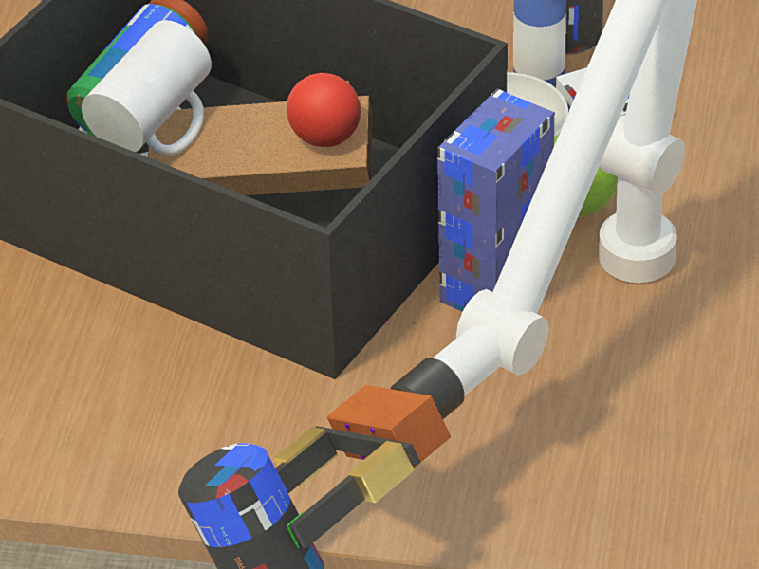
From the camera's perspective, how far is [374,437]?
2.609m

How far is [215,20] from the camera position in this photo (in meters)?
3.100

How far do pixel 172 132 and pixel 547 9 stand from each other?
0.381 m

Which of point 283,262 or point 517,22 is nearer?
point 283,262

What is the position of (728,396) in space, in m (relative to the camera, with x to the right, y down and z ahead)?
(0.303, 0.098, 2.817)

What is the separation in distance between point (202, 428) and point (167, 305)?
0.508 feet

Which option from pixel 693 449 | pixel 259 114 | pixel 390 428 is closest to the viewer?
pixel 390 428

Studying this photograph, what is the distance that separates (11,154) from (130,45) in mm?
170

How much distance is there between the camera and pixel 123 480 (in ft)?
9.056

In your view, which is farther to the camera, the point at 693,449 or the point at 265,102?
the point at 265,102

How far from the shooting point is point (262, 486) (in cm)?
252.0

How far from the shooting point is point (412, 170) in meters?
2.830

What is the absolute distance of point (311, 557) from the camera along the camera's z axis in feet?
8.395

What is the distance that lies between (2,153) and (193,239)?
206 mm

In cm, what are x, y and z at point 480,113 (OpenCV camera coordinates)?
(8.8, -14.9, 282.2)

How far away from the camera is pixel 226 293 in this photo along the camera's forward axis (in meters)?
2.854

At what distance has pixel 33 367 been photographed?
2864mm
